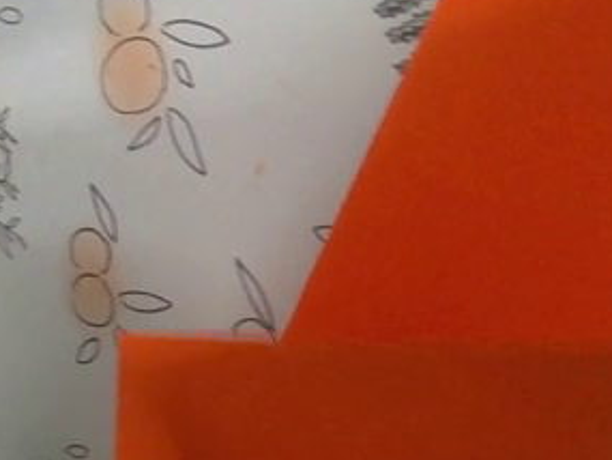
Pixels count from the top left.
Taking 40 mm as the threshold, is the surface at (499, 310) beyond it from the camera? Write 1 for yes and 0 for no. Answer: 1
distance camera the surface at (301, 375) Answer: 75 mm.
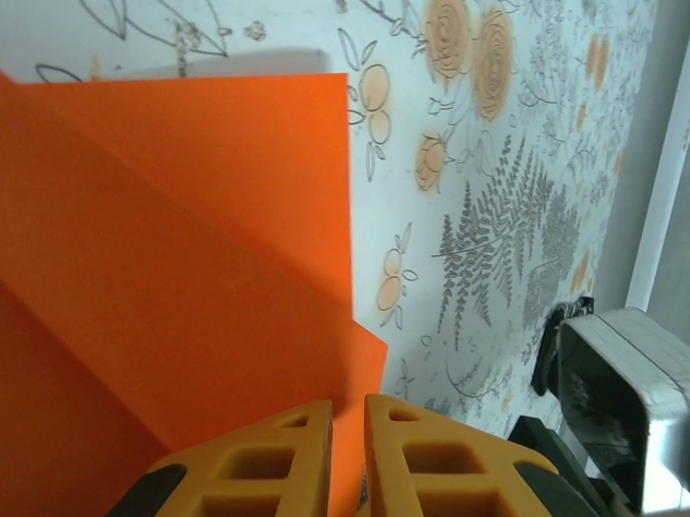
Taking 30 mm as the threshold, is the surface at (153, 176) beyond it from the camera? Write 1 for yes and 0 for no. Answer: 1
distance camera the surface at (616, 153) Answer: 480 mm.
